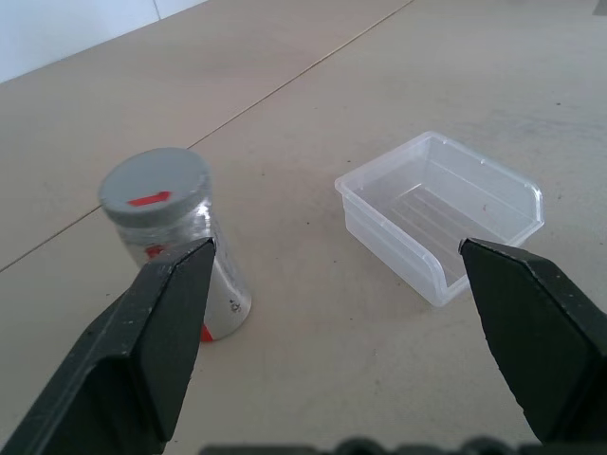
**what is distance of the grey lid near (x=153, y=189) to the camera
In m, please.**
Somewhere near 0.161 m.

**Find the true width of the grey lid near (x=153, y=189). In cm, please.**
Maybe 4.7 cm.

